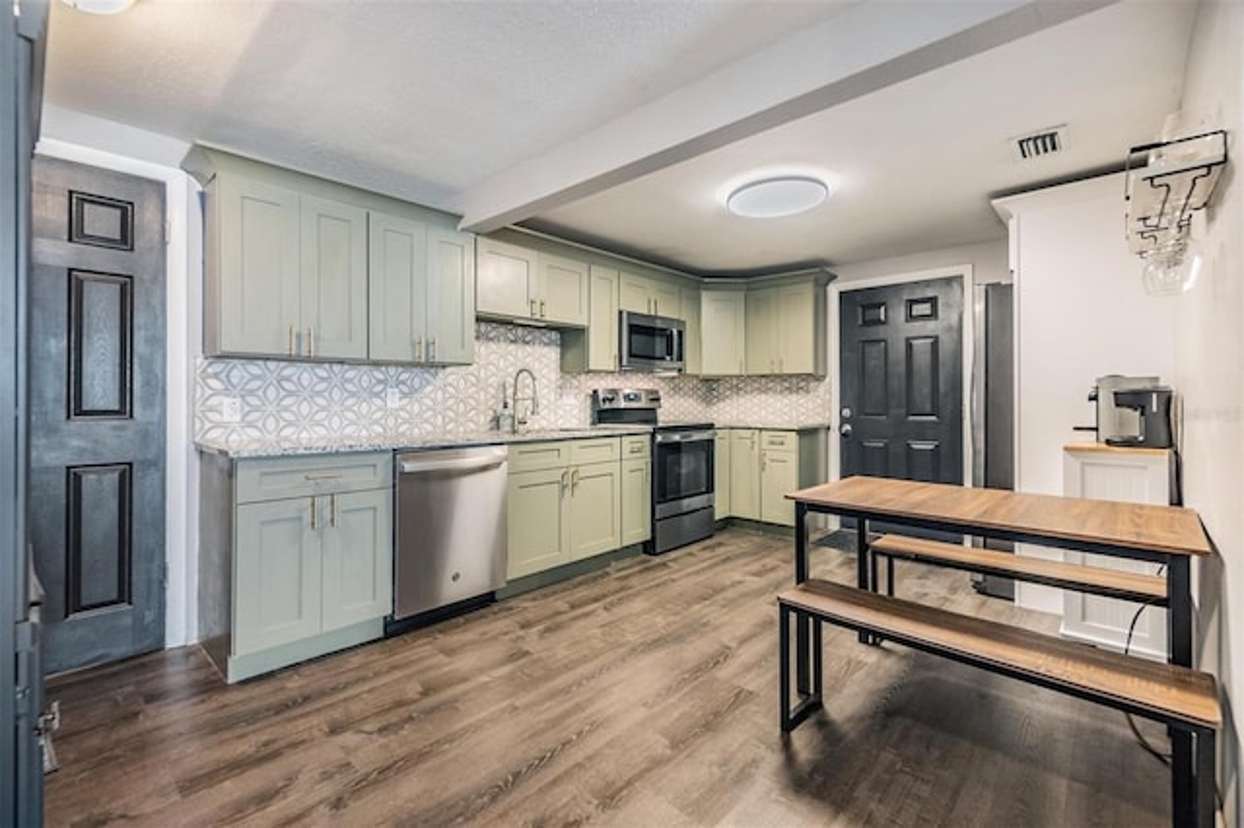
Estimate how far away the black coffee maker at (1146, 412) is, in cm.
245.3
